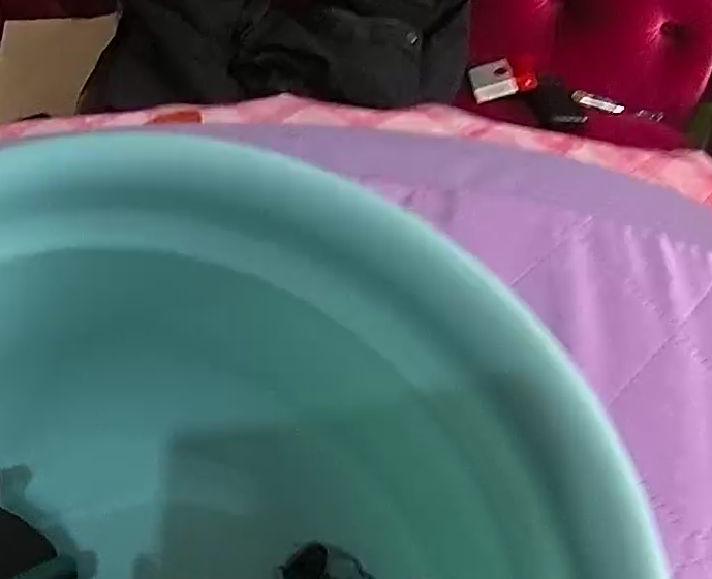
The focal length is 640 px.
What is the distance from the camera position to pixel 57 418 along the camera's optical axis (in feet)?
0.615

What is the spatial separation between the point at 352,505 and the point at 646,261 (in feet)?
0.561

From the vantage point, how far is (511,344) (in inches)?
4.93

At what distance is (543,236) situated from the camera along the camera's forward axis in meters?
0.261

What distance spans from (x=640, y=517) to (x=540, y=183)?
200 mm

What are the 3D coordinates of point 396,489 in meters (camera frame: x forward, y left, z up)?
(0.155, -0.011, -0.050)

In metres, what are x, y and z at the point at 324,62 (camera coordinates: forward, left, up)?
(0.698, 0.026, 0.262)

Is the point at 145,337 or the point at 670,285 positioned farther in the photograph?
the point at 670,285

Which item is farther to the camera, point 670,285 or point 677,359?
point 670,285

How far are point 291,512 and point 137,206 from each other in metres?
0.098

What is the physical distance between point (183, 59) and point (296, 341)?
2.014 feet

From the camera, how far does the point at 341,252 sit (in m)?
0.145

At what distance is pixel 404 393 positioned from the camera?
14.3cm

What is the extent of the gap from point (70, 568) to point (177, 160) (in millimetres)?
118

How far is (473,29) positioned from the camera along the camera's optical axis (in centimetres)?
86.7

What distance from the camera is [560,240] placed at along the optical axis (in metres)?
0.259

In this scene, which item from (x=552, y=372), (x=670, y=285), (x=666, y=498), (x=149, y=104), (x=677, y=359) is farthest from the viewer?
(x=149, y=104)

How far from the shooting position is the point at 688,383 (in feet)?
0.732

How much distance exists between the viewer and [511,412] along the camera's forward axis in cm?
12.4

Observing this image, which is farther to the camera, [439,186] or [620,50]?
[620,50]

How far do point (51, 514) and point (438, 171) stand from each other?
0.694 ft

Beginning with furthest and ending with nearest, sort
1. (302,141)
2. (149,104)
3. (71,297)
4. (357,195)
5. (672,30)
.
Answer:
(672,30) → (149,104) → (302,141) → (71,297) → (357,195)

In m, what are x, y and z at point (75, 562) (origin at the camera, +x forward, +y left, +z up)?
(0.158, 0.080, -0.078)
